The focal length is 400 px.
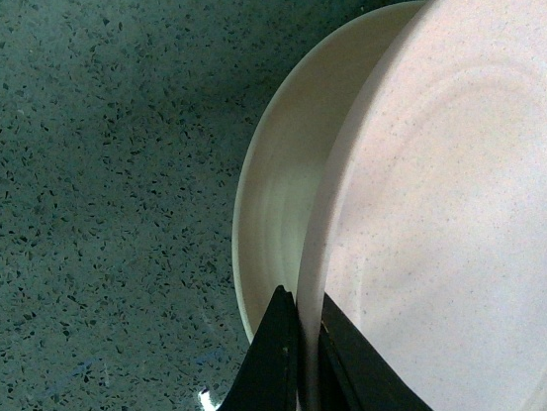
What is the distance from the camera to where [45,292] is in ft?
0.51

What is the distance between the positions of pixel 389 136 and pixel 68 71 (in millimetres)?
133

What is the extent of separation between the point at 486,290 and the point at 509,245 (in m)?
0.02

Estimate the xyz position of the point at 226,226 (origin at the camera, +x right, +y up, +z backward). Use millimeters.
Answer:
(-22, -10, -184)

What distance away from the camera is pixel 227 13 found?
0.19 metres

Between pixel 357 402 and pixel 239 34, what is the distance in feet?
0.57

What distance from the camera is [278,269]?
0.18m

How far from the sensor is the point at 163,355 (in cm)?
17.1

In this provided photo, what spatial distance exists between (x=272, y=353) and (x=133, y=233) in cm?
11.4

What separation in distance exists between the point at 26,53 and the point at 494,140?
0.612 feet

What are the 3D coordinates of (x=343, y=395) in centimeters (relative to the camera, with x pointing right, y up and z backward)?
(1.2, -3.2, -6.6)

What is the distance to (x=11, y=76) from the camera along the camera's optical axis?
0.508 ft

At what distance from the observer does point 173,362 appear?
172 mm

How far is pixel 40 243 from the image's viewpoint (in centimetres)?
15.5

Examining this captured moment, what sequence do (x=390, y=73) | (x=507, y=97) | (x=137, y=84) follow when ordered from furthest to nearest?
(x=137, y=84), (x=507, y=97), (x=390, y=73)

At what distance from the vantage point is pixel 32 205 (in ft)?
0.51

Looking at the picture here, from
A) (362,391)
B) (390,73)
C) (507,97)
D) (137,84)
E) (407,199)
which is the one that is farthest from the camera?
(137,84)

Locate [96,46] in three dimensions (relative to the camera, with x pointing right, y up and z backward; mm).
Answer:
(-76, 68, -168)

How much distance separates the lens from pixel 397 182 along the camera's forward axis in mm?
125

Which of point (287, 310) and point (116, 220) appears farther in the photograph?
point (116, 220)

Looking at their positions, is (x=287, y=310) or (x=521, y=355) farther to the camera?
(x=521, y=355)

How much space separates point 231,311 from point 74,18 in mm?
146

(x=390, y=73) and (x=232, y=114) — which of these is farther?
(x=232, y=114)
